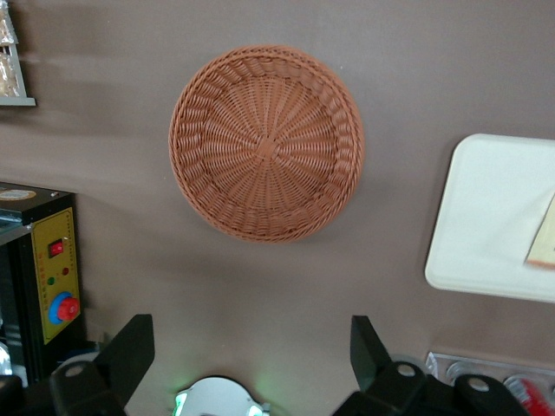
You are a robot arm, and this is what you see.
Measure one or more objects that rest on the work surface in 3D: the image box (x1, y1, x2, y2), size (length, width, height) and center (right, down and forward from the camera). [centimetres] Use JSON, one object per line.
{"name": "brown wicker basket", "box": [169, 45, 364, 243], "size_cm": [28.2, 28.2, 5.9], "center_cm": [-1.9, -9.1, 52.6]}

